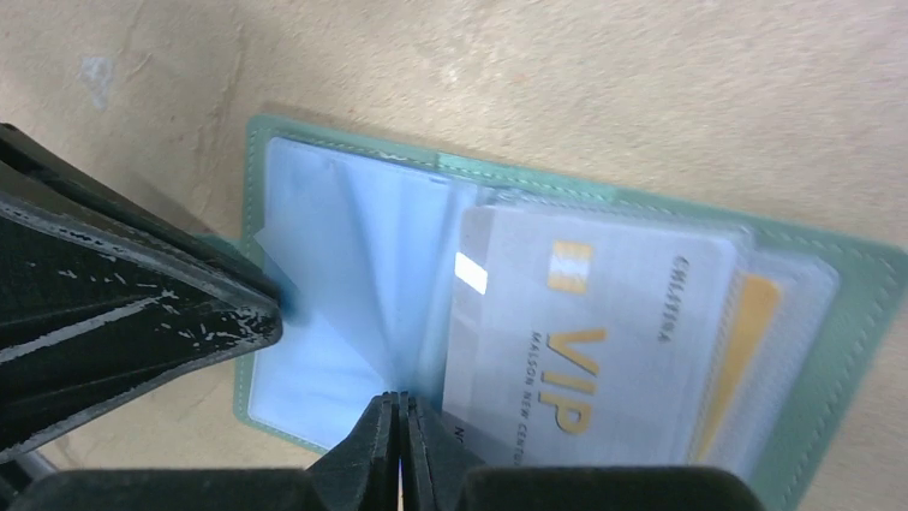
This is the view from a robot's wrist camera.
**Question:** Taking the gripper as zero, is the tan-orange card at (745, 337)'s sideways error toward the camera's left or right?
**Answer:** right

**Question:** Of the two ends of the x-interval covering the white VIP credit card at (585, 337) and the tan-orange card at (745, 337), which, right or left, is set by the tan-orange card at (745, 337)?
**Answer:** right

